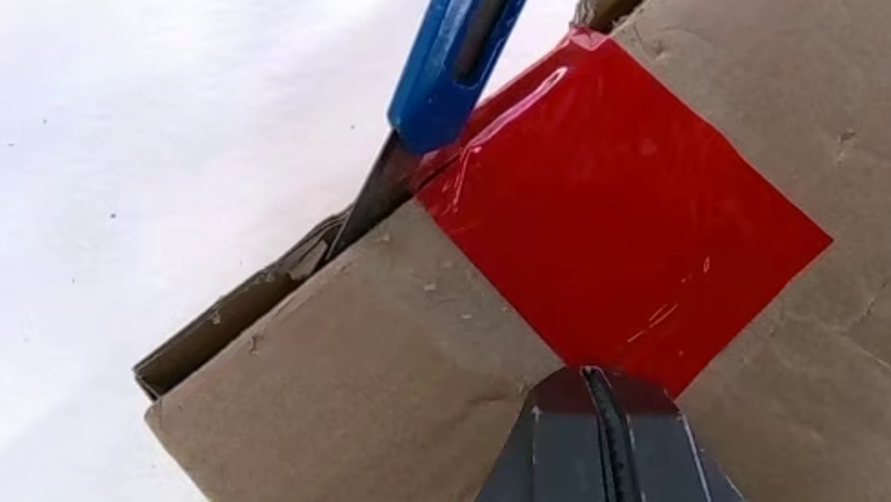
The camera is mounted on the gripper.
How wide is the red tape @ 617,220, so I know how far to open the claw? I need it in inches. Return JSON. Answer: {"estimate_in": 2.1}
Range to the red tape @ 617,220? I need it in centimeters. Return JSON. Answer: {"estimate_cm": 11.1}
